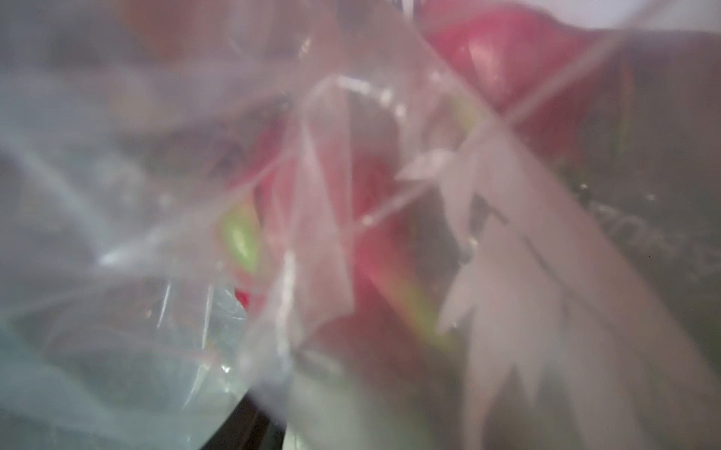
proximity winner the spot at [237, 436] vs the spot at [296, 420]: spot at [237, 436]
viewer distance to the spot at [278, 347] (inches): 4
estimated depth of the spot at [472, 413] (inches): 6
